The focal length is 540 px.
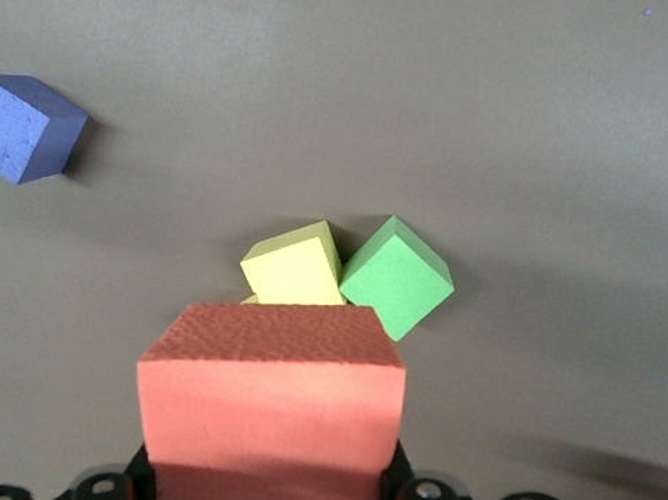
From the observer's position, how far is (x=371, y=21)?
0.406m

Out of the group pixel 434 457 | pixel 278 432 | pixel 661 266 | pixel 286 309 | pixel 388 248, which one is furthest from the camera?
pixel 434 457

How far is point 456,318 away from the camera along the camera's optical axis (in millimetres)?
463

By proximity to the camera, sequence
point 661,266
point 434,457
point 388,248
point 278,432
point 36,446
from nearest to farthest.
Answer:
point 278,432 → point 388,248 → point 661,266 → point 434,457 → point 36,446

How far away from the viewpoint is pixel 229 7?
0.411 meters

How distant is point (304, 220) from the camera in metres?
0.451

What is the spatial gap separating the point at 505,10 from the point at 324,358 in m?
0.363

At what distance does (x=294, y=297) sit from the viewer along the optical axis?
0.406m

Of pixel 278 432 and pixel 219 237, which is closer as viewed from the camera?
pixel 278 432

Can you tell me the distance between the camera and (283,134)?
433 mm

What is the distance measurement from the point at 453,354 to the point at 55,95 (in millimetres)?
399

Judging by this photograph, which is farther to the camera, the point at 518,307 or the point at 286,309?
the point at 518,307

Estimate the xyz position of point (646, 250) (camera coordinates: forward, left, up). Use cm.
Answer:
(43.6, -24.7, 0.0)

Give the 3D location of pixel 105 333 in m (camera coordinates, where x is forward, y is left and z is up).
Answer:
(0.494, 0.213, -0.078)

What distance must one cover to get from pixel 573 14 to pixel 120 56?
0.346m

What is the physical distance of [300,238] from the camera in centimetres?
40.9

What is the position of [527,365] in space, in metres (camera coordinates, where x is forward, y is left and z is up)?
(0.469, -0.166, -0.099)

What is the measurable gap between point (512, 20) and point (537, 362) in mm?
277

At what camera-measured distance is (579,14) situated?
0.395 metres

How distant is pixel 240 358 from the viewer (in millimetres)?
119

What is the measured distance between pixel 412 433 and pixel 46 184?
0.395m

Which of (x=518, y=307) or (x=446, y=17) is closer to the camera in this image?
(x=446, y=17)

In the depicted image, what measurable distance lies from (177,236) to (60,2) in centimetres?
20.7
